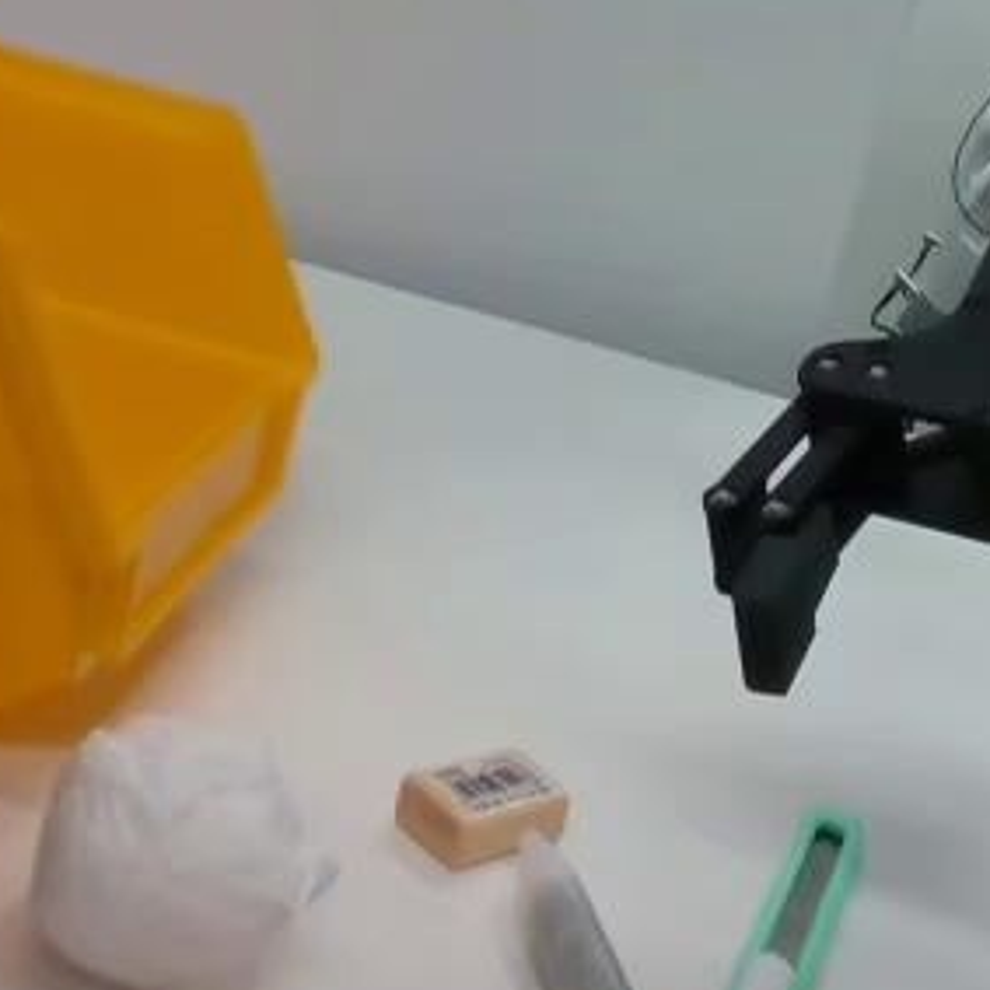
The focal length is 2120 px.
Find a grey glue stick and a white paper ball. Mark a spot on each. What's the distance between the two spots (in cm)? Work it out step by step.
Grey glue stick: at (578, 956), depth: about 42.0 cm
White paper ball: at (180, 865), depth: about 38.2 cm
Offset across the image: about 7.6 cm
Depth offset = 42.0 - 38.2 = 3.8 cm
Straight-line distance = sqrt(offset across the image^2 + depth offset^2) = sqrt(7.6^2 + 3.8^2) = 8.5 cm
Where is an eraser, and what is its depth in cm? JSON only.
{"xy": [484, 806], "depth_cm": 46.4}
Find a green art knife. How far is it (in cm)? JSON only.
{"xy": [781, 932], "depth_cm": 45.6}
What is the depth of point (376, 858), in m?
0.458
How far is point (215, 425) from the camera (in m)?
0.503
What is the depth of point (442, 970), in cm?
42.5
